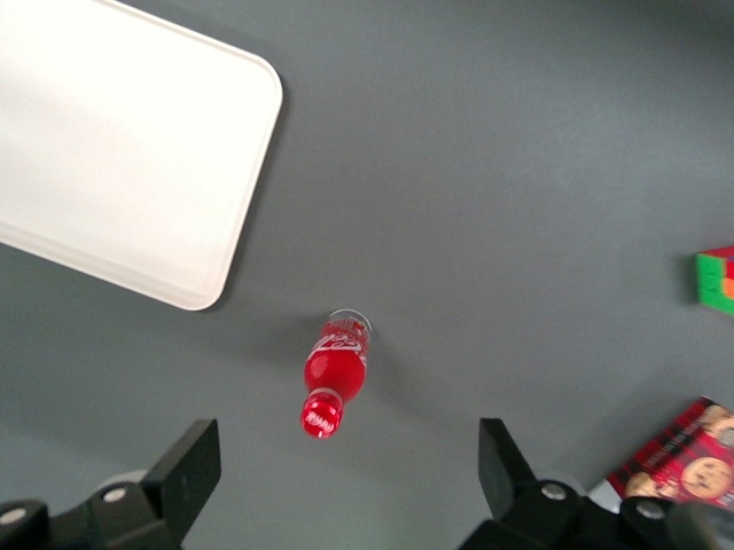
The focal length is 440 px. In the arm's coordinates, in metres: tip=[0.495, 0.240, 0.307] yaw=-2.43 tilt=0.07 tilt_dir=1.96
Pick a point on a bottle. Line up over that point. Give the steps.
Bottle: pixel (335, 371)
Going straight down, the gripper lands at: (370, 267)
Offset right in the image ≈ -0.025 m
Offset up in the image ≈ -0.061 m
Image right, in the arm's axes = (cos(yaw), sin(yaw)) = (cos(-2.43), sin(-2.43)) = (-0.757, -0.653)
Image up, in the arm's axes = (-sin(yaw), cos(yaw)) = (0.653, -0.757)
Move = offset right × image right + offset up × image up = -0.025 × (-0.757, -0.653) + (-0.061) × (0.653, -0.757) = (-0.021, 0.063) m
Goal = tip + move = (0.495, 0.240) + (-0.021, 0.063) = (0.474, 0.303) m
Length of the move = √((-0.021)² + 0.063²) = 0.066 m
Lined up to begin with (within 0.02 m)? 0.066 ≥ 0.02, so no
